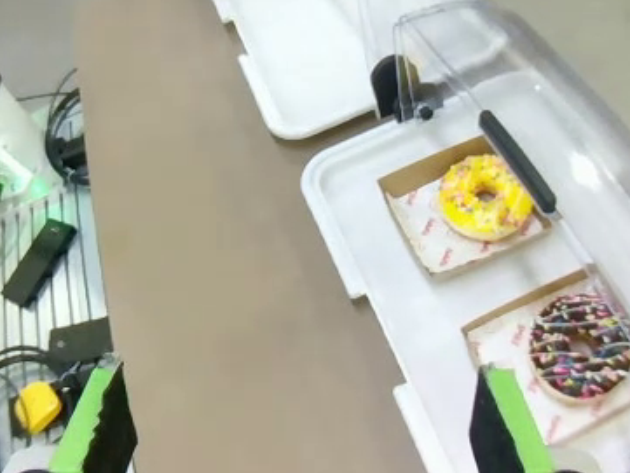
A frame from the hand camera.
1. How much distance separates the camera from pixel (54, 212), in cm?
97.7 centimeters.
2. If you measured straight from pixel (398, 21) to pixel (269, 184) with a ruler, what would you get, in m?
0.250 meters.
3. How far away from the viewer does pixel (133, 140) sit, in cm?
81.2 centimeters.
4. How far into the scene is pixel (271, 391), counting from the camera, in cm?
57.9 centimeters.
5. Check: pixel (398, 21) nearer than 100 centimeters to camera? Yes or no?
Yes.
